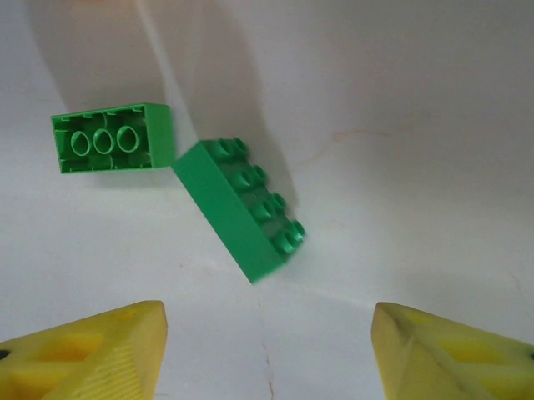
Interpolating halfway from the upturned brick seen at (113, 137) toward the tilted brick seen at (238, 208), is the new point to the left or right of where you started?
right
To push the upturned brick seen at (113, 137) off the farther of the photo's left and right edges, which side of it do I poke, left or right?
left
